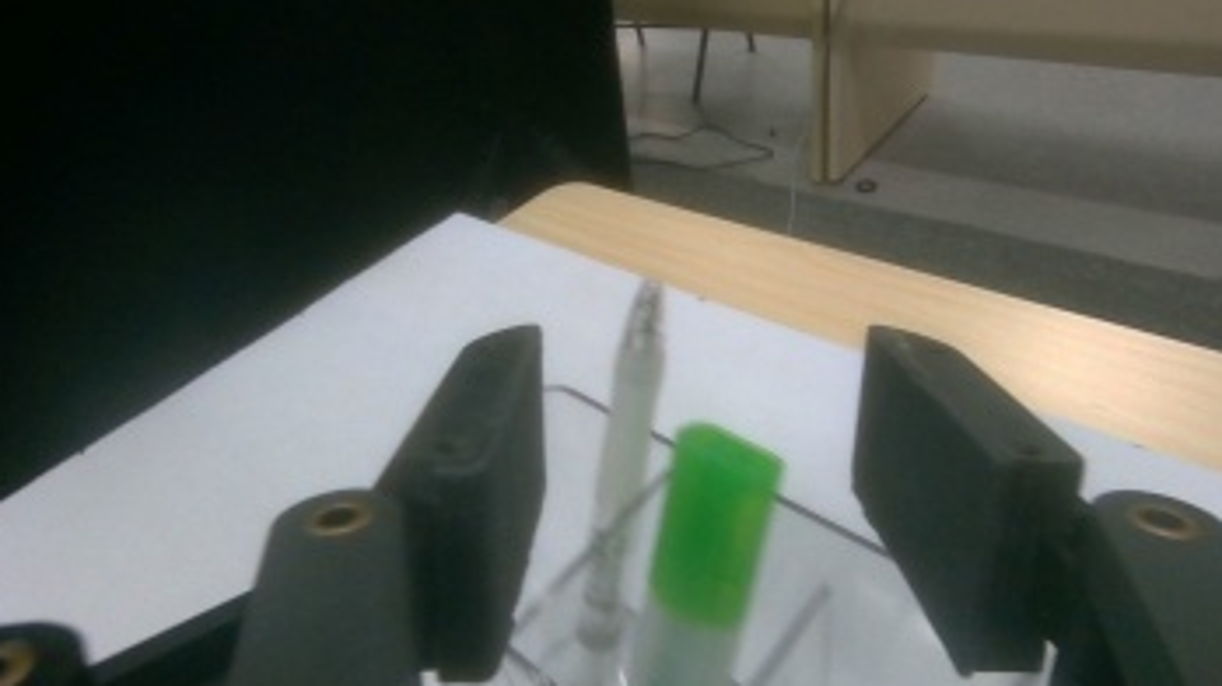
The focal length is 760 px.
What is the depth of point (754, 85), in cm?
228.2
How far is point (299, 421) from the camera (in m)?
0.362
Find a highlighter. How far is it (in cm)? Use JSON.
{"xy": [723, 474], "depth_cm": 16.1}
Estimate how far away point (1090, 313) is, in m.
1.327
